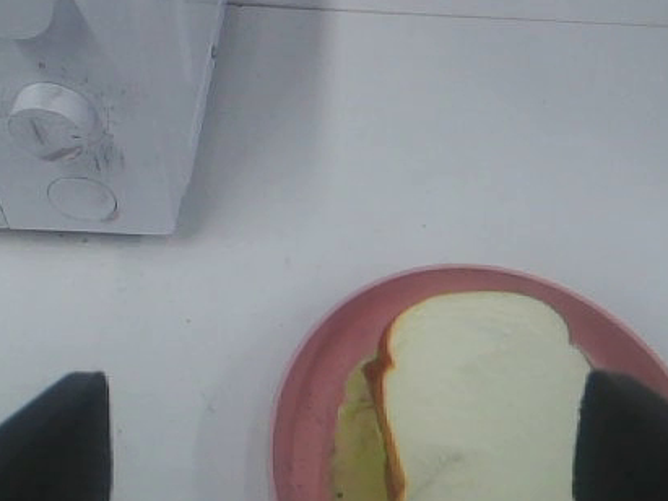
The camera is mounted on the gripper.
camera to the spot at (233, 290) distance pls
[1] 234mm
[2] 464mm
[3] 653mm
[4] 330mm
[2] 464mm
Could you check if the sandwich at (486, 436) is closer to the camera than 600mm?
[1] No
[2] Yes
[2] Yes
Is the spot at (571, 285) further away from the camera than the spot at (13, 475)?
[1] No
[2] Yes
[2] Yes
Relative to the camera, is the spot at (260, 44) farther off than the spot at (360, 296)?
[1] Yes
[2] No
[1] Yes
